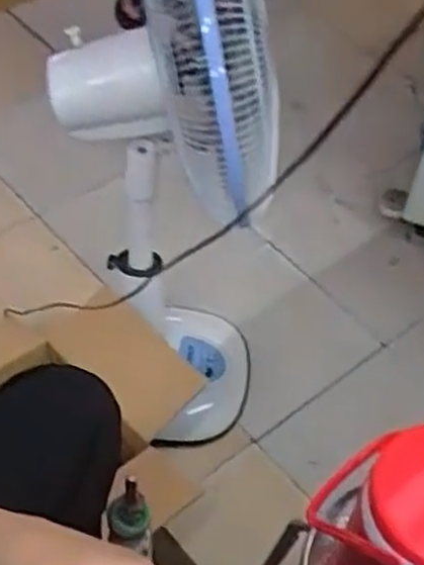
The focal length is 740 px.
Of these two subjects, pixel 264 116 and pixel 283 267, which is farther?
pixel 283 267

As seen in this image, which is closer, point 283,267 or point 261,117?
point 261,117

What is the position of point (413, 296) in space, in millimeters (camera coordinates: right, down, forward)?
(475, 35, 1742)

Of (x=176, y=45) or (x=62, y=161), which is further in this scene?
(x=62, y=161)

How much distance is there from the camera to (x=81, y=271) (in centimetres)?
171.1

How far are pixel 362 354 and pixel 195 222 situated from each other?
0.635 metres

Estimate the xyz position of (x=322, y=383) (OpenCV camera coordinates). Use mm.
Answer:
(242, 223, 1600)

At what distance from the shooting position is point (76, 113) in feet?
3.625

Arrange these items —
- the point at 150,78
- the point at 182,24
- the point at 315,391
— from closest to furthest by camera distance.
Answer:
the point at 182,24, the point at 150,78, the point at 315,391

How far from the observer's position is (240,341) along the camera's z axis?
1654 millimetres

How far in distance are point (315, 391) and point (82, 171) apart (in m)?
0.768

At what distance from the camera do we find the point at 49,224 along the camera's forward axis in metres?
1.822

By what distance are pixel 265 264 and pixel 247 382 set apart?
32.4cm

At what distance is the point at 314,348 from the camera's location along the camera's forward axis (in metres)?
1.678

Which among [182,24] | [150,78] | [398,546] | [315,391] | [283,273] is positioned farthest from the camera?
[283,273]

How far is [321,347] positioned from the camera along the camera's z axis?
66.14 inches

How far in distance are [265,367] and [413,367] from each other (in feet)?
1.139

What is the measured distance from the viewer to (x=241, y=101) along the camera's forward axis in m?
0.912

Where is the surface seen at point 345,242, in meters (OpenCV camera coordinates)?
(0.335, -0.098, 1.876)

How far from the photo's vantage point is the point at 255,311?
1.719m

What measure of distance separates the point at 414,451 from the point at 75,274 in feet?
3.809

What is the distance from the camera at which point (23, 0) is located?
2.316 m

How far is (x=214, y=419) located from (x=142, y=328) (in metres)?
0.332
